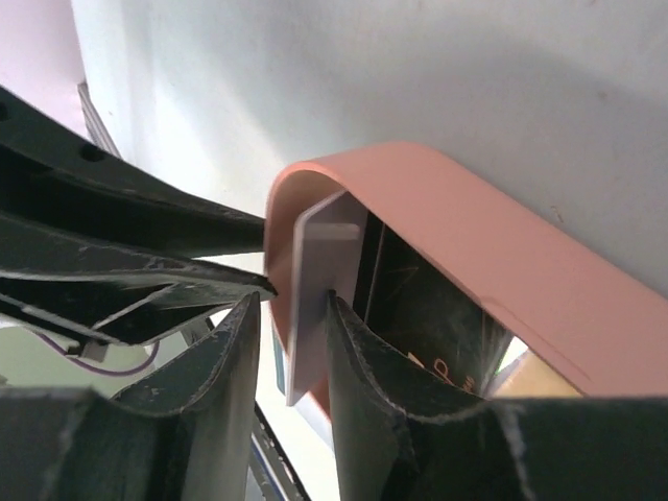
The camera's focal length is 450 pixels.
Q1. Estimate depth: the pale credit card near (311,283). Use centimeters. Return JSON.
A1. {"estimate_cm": 13.8}

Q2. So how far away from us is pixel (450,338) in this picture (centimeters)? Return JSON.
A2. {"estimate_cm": 14.7}

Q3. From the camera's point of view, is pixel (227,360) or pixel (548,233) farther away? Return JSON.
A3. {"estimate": "pixel (548,233)"}

